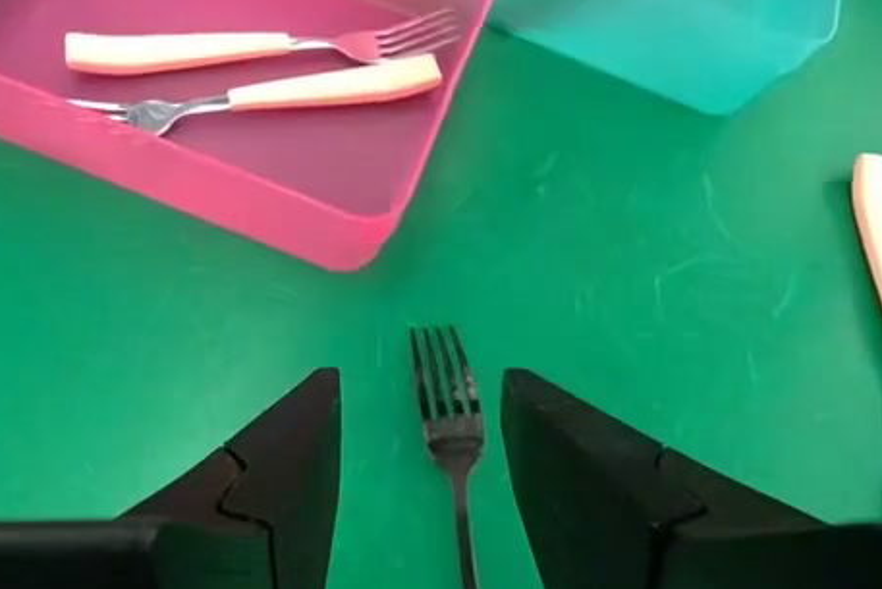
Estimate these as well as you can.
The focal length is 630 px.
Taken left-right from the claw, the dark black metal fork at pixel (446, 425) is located 2.3 cm to the right.
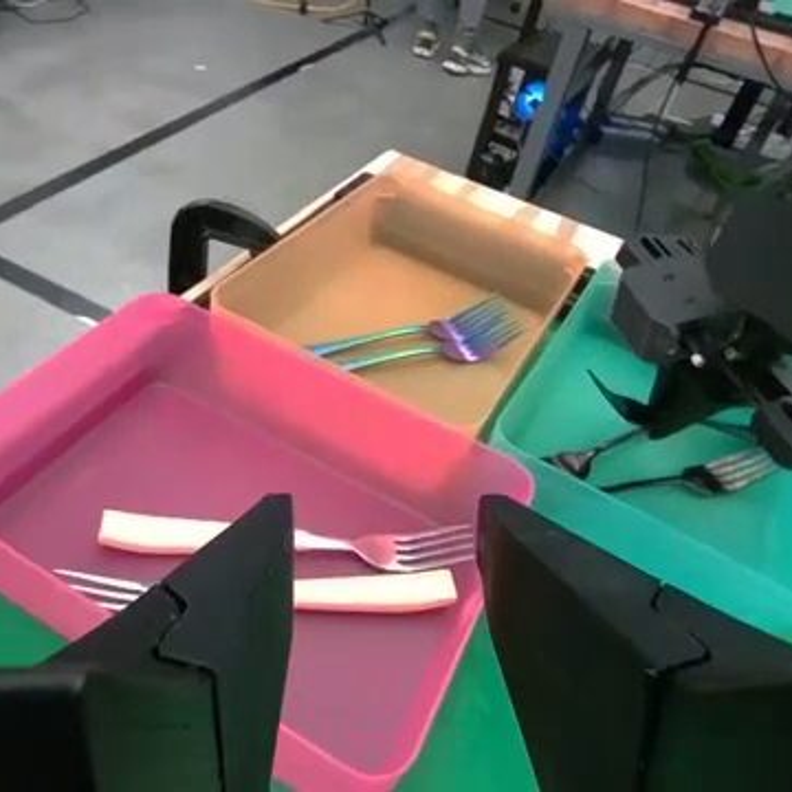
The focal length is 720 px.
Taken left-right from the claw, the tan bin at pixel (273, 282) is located 4.7 cm to the left.
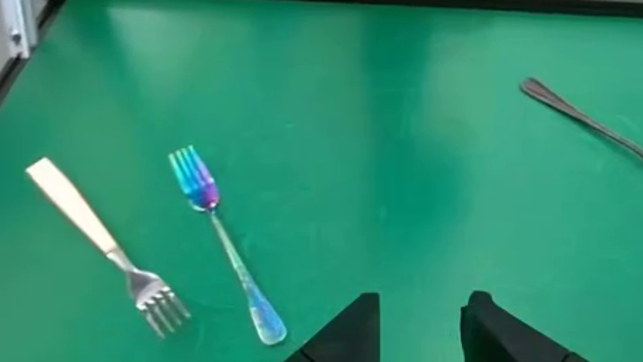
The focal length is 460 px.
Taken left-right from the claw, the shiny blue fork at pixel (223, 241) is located 13.0 cm to the left.
